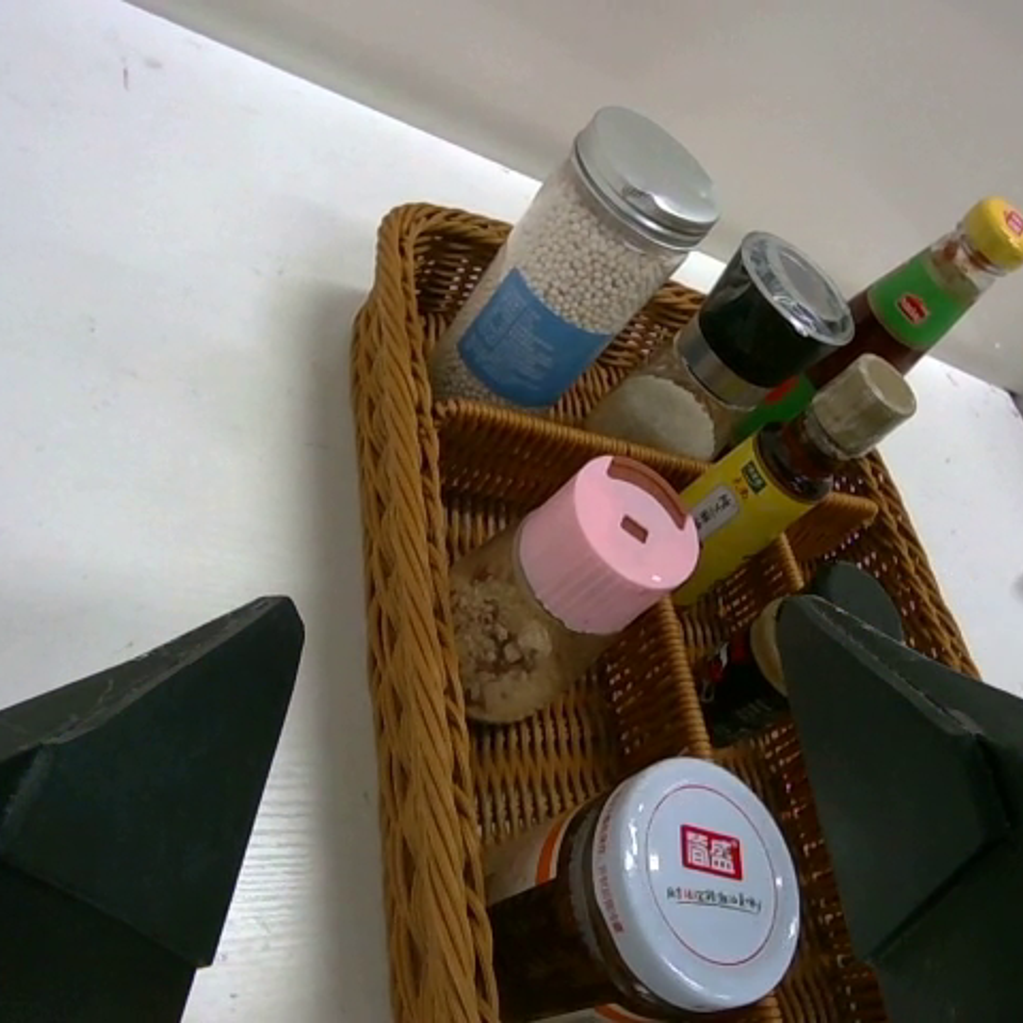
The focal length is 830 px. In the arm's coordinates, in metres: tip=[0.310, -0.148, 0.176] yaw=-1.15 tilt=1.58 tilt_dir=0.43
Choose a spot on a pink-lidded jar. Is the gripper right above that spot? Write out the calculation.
Pink-lidded jar: pixel (542, 597)
Going straight down, the gripper lands at: (274, 865)
Gap right in the picture ≈ 0.043 m
Gap up in the picture ≈ 0.063 m
Picture right, in the arm's axes = (cos(yaw), sin(yaw)) = (cos(-1.15), sin(-1.15)) = (0.408, -0.913)
Picture up, in the arm's axes = (-sin(yaw), cos(yaw)) = (0.913, 0.408)
Move = gap right × picture right + gap up × picture up = 0.043 × (0.408, -0.913) + 0.063 × (0.913, 0.408) = (0.075, -0.014) m
Target = tip + move = (0.310, -0.148) + (0.075, -0.014) = (0.385, -0.162) m
Length of the move = √(0.075² + (-0.014)²) = 0.076 m
Lined up (within 0.02 m)? 0.076 ≥ 0.02, so no
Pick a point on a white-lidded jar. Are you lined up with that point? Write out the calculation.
White-lidded jar: pixel (612, 222)
Going straight down, the gripper lands at: (274, 865)
Gap right in the picture ≈ 0.033 m
Gap up in the picture ≈ 0.182 m
Picture right, in the arm's axes = (cos(yaw), sin(yaw)) = (cos(-1.15), sin(-1.15)) = (0.408, -0.913)
Picture up, in the arm's axes = (-sin(yaw), cos(yaw)) = (0.913, 0.408)
Move = gap right × picture right + gap up × picture up = 0.033 × (0.408, -0.913) + 0.182 × (0.913, 0.408) = (0.180, 0.044) m
Target = tip + move = (0.310, -0.148) + (0.180, 0.044) = (0.490, -0.104) m
Length of the move = √(0.180² + 0.044²) = 0.185 m
Lined up (within 0.02 m)? 0.185 ≥ 0.02, so no
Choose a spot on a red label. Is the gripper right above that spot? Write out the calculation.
Red label: pixel (712, 853)
Going straight down, the gripper lands at: (274, 865)
Gap right in the picture ≈ 0.089 m
Gap up in the picture ≈ -0.010 m
Picture right, in the arm's axes = (cos(yaw), sin(yaw)) = (cos(-1.15), sin(-1.15)) = (0.408, -0.913)
Picture up, in the arm's axes = (-sin(yaw), cos(yaw)) = (0.913, 0.408)
Move = gap right × picture right + gap up × picture up = 0.089 × (0.408, -0.913) + (-0.010) × (0.913, 0.408) = (0.027, -0.085) m
Target = tip + move = (0.310, -0.148) + (0.027, -0.085) = (0.337, -0.233) m
Length of the move = √(0.027² + (-0.085)²) = 0.089 m
Lined up (within 0.02 m)? 0.089 ≥ 0.02, so no
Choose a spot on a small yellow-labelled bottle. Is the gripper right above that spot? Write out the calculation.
Small yellow-labelled bottle: pixel (774, 478)
Going straight down, the gripper lands at: (274, 865)
Gap right in the picture ≈ 0.129 m
Gap up in the picture ≈ 0.135 m
Picture right, in the arm's axes = (cos(yaw), sin(yaw)) = (cos(-1.15), sin(-1.15)) = (0.408, -0.913)
Picture up, in the arm's axes = (-sin(yaw), cos(yaw)) = (0.913, 0.408)
Move = gap right × picture right + gap up × picture up = 0.129 × (0.408, -0.913) + 0.135 × (0.913, 0.408) = (0.176, -0.063) m
Target = tip + move = (0.310, -0.148) + (0.176, -0.063) = (0.486, -0.211) m
Length of the move = √(0.176² + (-0.063)²) = 0.187 m
Lined up (within 0.02 m)? 0.187 ≥ 0.02, so no
